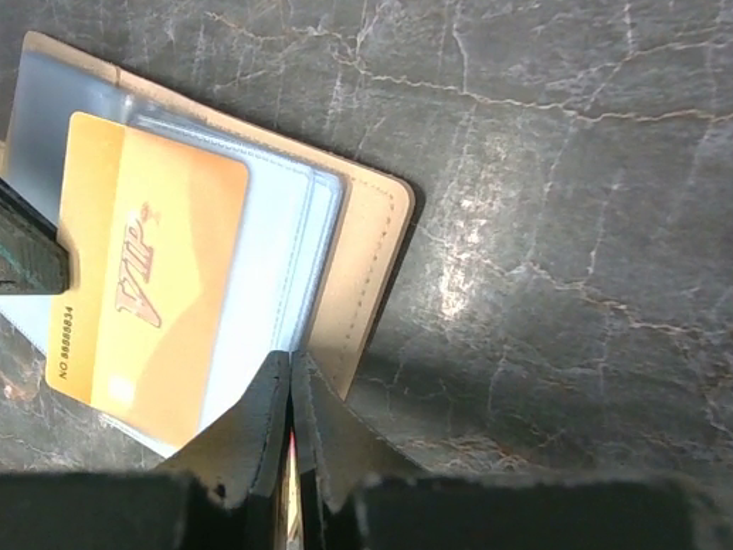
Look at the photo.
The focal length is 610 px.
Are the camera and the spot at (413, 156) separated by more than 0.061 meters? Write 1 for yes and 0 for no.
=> 1
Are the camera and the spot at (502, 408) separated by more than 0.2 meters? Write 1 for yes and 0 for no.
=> 0
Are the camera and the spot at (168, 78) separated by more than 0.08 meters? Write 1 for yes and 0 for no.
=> 1
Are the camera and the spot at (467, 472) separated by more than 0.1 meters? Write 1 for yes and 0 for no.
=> 1
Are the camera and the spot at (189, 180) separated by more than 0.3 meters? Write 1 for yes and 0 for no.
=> 0
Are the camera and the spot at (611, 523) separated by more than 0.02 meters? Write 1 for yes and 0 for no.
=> 1
